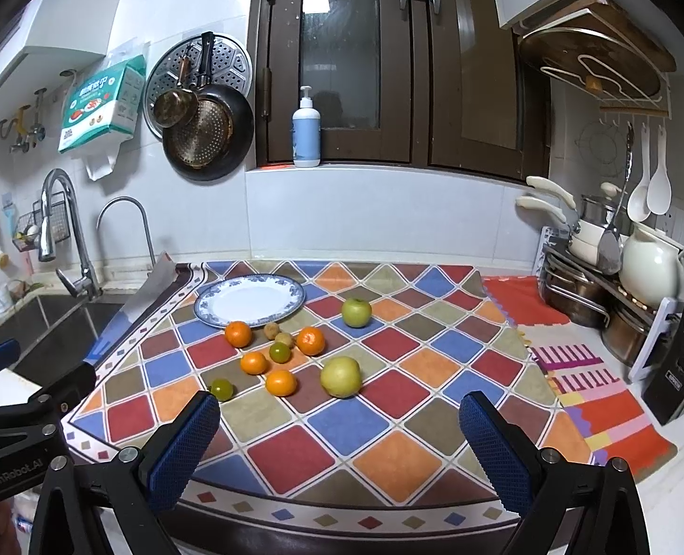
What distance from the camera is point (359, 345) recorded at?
1.405 feet

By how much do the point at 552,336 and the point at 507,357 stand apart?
0.151m

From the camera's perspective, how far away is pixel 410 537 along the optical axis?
0.161m

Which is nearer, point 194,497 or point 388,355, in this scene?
point 194,497

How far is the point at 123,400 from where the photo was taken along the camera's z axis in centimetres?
28.6

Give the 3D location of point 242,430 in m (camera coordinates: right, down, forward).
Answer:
(-0.110, 0.166, 0.274)

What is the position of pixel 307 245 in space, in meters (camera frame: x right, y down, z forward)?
(-0.078, -0.072, 0.652)

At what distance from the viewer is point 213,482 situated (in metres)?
0.207

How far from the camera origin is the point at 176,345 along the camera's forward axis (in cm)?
41.0

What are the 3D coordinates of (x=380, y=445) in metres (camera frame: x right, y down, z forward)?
(0.041, 0.173, 0.264)

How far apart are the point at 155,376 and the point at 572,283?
0.779 m

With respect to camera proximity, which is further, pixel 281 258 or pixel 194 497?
pixel 281 258

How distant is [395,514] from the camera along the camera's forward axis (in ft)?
0.610

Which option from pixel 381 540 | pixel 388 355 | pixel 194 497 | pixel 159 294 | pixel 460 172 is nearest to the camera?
pixel 381 540

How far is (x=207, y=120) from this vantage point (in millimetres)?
493

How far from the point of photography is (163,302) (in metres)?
0.548

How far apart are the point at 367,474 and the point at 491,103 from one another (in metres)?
0.791

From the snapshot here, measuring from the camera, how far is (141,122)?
51.8cm

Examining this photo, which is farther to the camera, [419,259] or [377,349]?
[419,259]

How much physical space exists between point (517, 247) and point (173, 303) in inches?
32.13

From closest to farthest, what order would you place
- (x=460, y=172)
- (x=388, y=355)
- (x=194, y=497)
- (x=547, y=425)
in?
(x=194, y=497) < (x=547, y=425) < (x=388, y=355) < (x=460, y=172)

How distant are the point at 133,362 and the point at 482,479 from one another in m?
0.500

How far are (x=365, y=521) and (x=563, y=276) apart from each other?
59.4 cm
